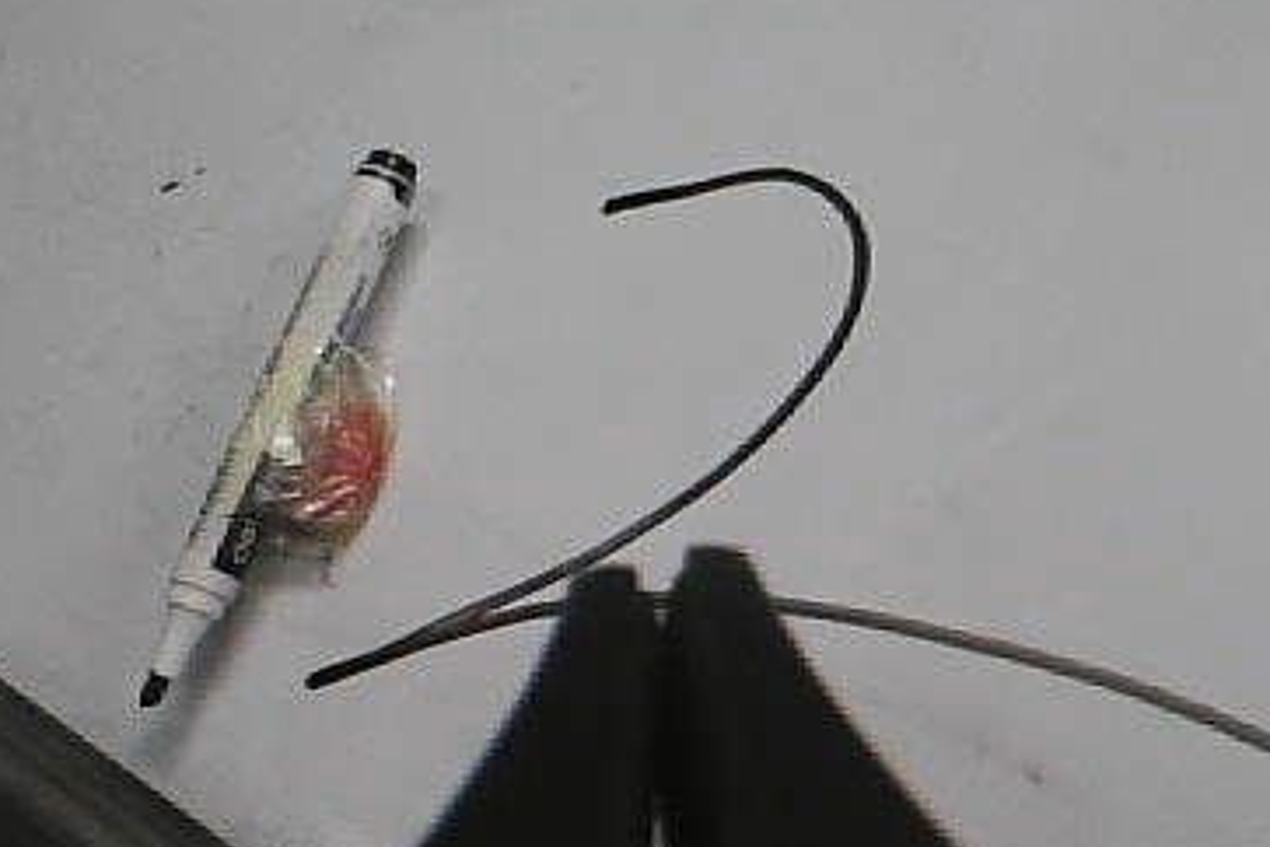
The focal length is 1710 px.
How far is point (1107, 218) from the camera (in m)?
0.360
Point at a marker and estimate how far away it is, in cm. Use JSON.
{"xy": [330, 306], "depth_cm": 40.1}
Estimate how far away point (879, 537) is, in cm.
34.5
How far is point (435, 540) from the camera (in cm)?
38.6
